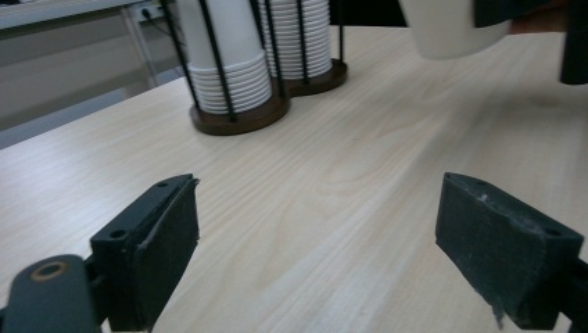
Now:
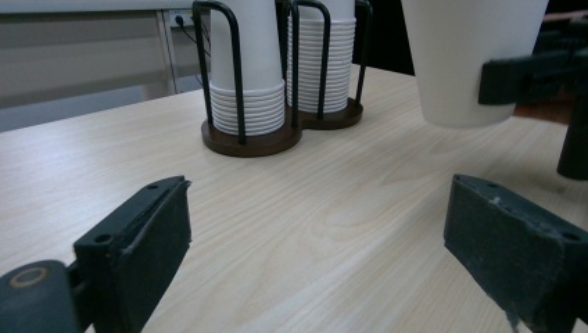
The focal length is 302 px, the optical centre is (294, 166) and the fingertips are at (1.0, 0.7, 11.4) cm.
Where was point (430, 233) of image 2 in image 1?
[433, 173]
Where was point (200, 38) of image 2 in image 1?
[172, 29]
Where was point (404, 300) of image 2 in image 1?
[417, 238]
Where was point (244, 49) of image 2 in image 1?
[217, 24]
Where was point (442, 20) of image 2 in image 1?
out of view
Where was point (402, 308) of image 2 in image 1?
[417, 246]
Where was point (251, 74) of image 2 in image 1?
[229, 49]
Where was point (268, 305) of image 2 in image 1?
[286, 266]
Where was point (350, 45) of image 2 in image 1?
[324, 2]
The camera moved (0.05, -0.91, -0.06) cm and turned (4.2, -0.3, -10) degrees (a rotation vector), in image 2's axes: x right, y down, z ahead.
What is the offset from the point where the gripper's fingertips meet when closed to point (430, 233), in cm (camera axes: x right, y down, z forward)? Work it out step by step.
In image 1: (433, 173)
Lens distortion: small
Without the rotation = (433, 173) rotated by (-4.2, 0.3, 10) degrees = (431, 220)
Shift in y = 220 - 233 = -13 px
Pixels from centre = 220 - 166 = 54 px
Depth = (focal length * move down - pixels from centre * move ahead) / shift = (302 * (-0.91) - 54 * (-0.06)) / (-13) = (-274.82 - (-3.24)) / (-13) = -271.58 / (-13) = 20.9 cm
Right of the camera = (x - centre x) * depth / focal length = (430 - 294) * 20.9 / 302 = 9.4 cm
Down from the camera = (y - centre y) * depth / focal length = (233 - 166) * 20.9 / 302 = 4.6 cm
Offset = (right, down, depth) - fingertips = (9.4, 4.6, 20.9) - (1.0, 0.7, 11.4) = (8.4, 3.9, 9.5) cm
Between the fingers? no
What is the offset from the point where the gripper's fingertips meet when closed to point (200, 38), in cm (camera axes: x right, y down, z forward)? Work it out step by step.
In image 1: (172, 29)
Lens distortion: small
Without the rotation = (172, 29) rotated by (-4.2, 0.3, 10) degrees = (201, 37)
Shift in x = 201 - 200 = 1 px, too small to triangulate
Depth by eye ≈ 27.8 cm
Right of the camera = (x - centre x) * depth / focal length = (200 - 294) * 27.8 / 302 = -8.7 cm
Down from the camera = (y - centre y) * depth / focal length = (38 - 166) * 27.8 / 302 = -11.8 cm
Offset = (right, down, depth) - fingertips = (-8.7, -11.8, 27.8) - (1.0, 0.7, 11.4) = (-9.7, -12.5, 16.4) cm
Between the fingers? no
